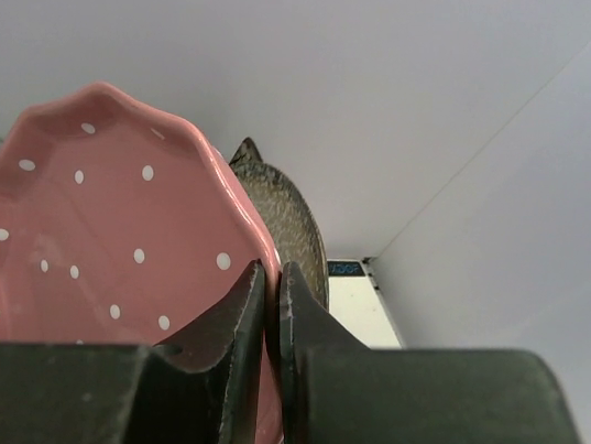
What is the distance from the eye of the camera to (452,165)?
0.68 meters

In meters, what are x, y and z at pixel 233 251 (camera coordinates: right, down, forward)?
(-0.022, 0.011, 0.155)

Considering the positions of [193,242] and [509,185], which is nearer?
[193,242]

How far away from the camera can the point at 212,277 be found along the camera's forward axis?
0.525 ft

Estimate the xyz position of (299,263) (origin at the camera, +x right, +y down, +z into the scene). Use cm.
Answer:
(0.3, 3.3, 34.3)

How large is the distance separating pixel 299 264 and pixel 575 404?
0.45 metres

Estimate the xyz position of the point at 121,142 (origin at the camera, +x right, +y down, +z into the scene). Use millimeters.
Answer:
(-74, -34, 182)

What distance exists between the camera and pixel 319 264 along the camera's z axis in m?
0.32

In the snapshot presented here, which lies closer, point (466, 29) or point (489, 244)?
point (466, 29)

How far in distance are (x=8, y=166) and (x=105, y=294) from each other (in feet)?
0.27

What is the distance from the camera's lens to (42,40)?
1.153 ft

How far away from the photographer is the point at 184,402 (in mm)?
32

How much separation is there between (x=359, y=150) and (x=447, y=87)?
0.444ft

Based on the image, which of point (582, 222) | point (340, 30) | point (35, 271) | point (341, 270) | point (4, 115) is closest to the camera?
point (35, 271)

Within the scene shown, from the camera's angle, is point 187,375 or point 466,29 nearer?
point 187,375

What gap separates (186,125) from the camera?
0.521ft

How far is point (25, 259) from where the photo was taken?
21.5 cm

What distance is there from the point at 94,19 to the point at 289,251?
0.825ft

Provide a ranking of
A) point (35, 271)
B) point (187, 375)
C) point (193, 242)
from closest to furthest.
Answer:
point (187, 375), point (193, 242), point (35, 271)

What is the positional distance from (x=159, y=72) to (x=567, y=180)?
520mm

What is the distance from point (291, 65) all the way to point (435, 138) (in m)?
0.27

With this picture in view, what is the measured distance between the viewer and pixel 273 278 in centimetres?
12.5

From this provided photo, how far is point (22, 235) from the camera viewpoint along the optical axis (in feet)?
0.71
